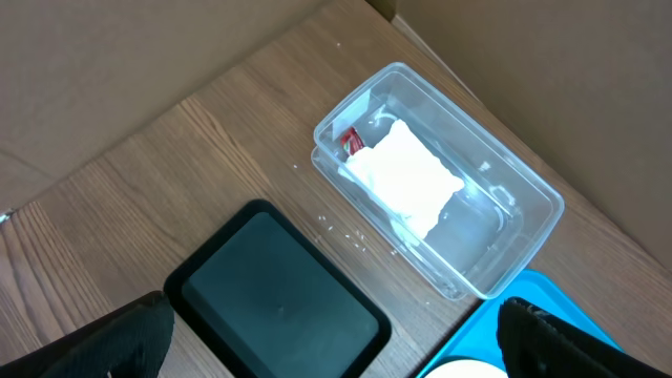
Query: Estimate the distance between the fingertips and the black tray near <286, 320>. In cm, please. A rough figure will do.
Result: 42 cm, roughly.
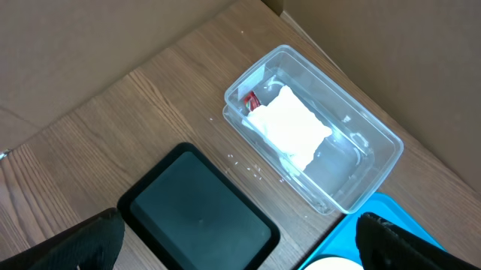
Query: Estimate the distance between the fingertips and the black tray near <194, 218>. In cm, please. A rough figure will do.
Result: 42 cm, roughly.
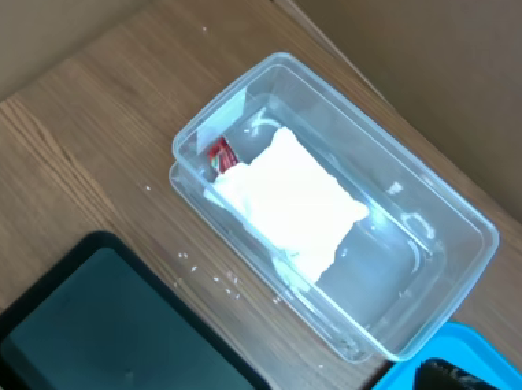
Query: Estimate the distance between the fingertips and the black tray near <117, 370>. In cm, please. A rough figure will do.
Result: 42 cm, roughly.
